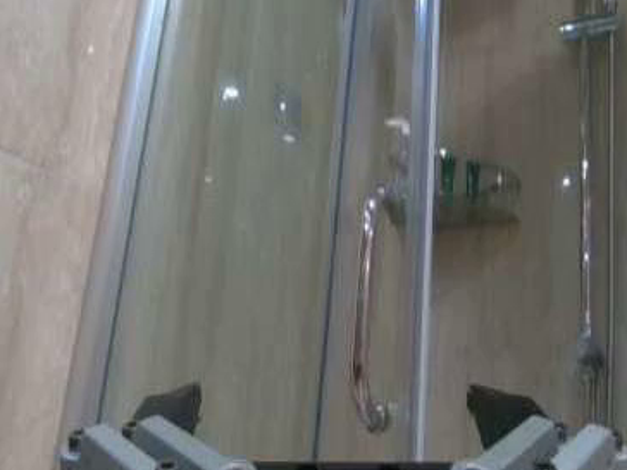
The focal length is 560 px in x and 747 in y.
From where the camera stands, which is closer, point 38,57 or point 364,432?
point 364,432

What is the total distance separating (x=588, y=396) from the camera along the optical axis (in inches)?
42.94

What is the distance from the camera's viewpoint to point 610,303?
110.1cm

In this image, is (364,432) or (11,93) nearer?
(364,432)

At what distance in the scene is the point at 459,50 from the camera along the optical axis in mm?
1450

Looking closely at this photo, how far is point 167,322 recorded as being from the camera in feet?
2.419

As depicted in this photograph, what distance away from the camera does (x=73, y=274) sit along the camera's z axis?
716 millimetres

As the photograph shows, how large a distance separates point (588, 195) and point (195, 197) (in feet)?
2.716

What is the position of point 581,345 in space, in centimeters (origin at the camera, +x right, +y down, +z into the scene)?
(52.9, 16.3, 111.6)

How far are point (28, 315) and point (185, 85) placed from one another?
0.318 metres

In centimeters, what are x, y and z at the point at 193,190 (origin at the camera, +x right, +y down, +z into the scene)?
(-16.7, -4.8, 77.7)

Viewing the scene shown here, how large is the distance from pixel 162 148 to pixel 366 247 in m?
0.417

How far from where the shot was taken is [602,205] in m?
1.143

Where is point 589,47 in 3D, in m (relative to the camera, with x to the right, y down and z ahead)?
(0.596, -0.305, 1.205)

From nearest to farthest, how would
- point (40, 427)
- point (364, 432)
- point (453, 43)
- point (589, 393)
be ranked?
point (364, 432)
point (40, 427)
point (589, 393)
point (453, 43)

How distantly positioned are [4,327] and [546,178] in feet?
3.497

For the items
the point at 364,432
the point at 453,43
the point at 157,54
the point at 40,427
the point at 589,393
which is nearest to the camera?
the point at 364,432

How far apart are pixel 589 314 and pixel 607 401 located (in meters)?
0.130

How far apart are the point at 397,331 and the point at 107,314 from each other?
415 millimetres

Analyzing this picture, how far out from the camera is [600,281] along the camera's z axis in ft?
3.672

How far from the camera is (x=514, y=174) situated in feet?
4.218

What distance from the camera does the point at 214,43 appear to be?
846mm
